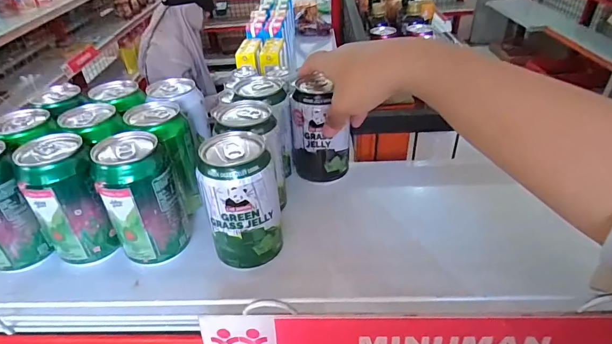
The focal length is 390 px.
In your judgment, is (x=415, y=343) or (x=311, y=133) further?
(x=311, y=133)

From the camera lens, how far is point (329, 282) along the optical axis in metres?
0.34

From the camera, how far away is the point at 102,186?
0.31 metres

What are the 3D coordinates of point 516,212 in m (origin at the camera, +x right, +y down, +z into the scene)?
(0.193, 0.038, 0.361)

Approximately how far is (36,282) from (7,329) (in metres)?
0.06

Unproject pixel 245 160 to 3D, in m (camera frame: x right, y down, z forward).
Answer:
(-0.049, -0.009, 0.306)

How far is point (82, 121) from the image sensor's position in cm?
37.3

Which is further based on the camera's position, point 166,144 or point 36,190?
point 166,144

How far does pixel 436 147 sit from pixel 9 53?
2.01m

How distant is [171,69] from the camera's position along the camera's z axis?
1743mm

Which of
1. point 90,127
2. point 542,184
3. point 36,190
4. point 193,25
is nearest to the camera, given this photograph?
point 542,184

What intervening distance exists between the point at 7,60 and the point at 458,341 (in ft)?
7.12

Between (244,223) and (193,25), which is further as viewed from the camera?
(193,25)

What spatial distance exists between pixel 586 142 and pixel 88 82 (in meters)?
2.60

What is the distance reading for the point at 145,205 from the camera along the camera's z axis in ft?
1.10

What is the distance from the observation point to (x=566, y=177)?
0.26 meters

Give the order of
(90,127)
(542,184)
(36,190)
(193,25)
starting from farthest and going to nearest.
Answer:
(193,25) > (90,127) > (36,190) > (542,184)

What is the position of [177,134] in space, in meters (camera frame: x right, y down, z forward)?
(-0.128, -0.037, 0.381)

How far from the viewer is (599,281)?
0.27 m

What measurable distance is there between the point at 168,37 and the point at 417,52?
5.309ft

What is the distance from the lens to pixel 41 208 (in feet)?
1.05

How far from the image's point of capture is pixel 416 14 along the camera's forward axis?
884mm

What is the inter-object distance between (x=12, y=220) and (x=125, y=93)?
177mm
